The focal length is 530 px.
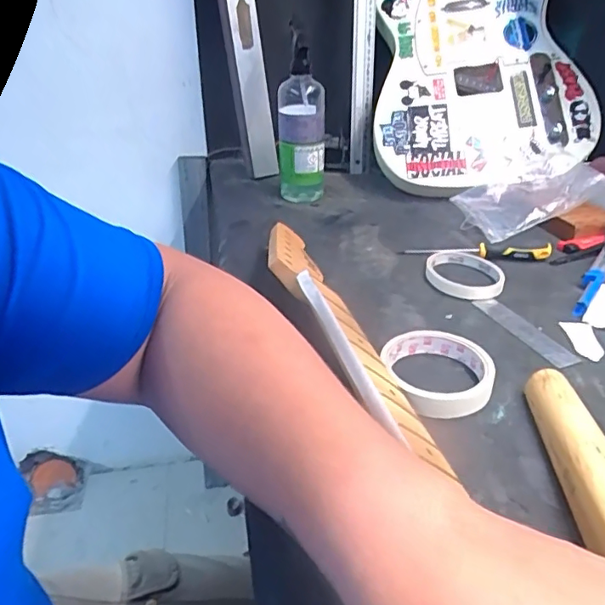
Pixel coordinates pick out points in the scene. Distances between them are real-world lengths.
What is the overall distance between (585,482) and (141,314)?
0.281 meters

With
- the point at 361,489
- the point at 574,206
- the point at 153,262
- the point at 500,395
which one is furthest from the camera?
the point at 574,206

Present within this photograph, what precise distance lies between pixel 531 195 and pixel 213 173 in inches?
21.51

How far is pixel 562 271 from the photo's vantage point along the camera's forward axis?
2.009 ft

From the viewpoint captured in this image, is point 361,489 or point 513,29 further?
point 513,29

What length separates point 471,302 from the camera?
21.22 inches

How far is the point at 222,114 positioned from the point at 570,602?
2.882 ft

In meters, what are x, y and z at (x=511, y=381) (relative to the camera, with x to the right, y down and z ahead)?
(0.172, 0.065, 0.437)

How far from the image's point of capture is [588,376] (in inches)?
17.34

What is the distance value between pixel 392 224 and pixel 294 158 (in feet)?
0.560

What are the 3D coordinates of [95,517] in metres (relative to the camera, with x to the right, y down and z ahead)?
(-0.489, 0.507, 1.257)

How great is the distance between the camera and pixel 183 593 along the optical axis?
1.614 feet

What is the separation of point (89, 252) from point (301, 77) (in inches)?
19.77

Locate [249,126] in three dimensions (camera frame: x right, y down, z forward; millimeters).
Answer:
(-86, -286, 862)

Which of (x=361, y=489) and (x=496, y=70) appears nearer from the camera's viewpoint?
(x=361, y=489)

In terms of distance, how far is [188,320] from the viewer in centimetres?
32.2

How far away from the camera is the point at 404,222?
734mm

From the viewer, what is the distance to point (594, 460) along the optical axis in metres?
0.314

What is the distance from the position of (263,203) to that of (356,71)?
28.5 cm

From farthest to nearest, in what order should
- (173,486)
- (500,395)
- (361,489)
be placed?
(173,486) → (500,395) → (361,489)

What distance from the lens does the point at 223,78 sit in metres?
0.871

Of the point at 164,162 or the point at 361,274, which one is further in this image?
the point at 164,162

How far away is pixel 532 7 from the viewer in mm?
765
